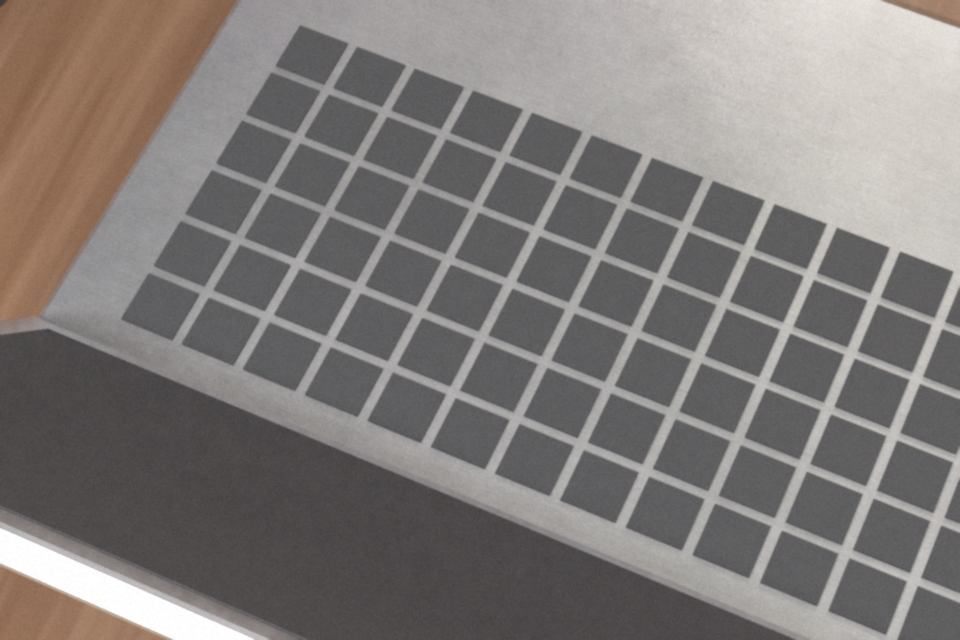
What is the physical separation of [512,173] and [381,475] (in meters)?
0.111

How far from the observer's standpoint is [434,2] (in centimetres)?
68.9

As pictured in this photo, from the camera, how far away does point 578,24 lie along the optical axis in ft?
2.250

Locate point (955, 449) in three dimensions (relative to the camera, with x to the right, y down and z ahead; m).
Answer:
(0.128, 0.035, 0.616)

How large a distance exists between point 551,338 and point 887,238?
102 mm

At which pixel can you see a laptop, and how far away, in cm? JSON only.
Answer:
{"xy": [514, 332], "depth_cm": 63.2}

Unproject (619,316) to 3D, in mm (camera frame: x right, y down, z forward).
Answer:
(39, -1, 635)

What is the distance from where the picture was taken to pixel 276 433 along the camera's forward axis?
23.52 inches

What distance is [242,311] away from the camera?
0.635 metres

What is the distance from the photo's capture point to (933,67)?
67.9cm

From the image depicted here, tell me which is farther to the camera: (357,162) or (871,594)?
(357,162)

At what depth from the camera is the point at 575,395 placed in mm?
623

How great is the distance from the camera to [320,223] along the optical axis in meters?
0.651

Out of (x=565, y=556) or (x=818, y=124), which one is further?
(x=818, y=124)

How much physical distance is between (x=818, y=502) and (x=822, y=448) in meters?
0.016

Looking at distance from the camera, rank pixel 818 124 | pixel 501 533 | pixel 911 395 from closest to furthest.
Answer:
pixel 501 533 < pixel 911 395 < pixel 818 124

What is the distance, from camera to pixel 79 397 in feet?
1.828
